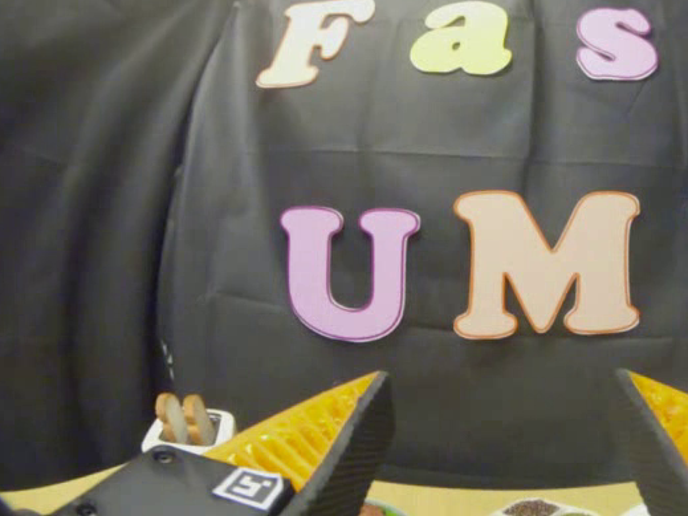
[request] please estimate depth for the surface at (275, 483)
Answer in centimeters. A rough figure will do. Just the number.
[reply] 8
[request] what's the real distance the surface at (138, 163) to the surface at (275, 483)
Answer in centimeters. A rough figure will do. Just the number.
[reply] 109
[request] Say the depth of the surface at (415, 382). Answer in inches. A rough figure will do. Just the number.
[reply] 31
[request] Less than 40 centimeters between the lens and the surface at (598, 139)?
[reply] no
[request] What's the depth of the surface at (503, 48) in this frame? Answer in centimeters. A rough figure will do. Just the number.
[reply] 80
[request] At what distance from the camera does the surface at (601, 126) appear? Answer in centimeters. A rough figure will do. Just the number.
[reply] 70
